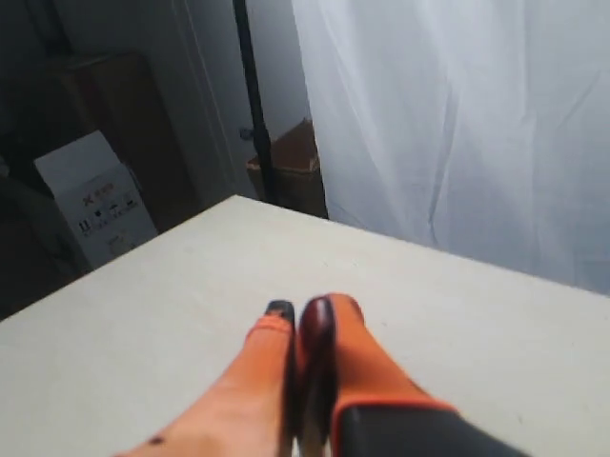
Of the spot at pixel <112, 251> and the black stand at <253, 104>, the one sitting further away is the spot at pixel <112, 251>.
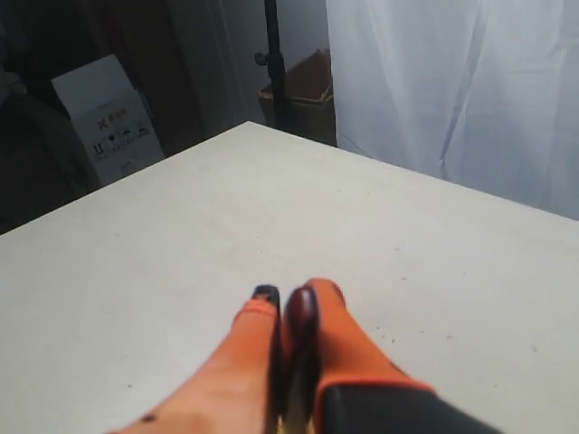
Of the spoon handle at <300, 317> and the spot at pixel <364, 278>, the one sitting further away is the spot at pixel <364, 278>.
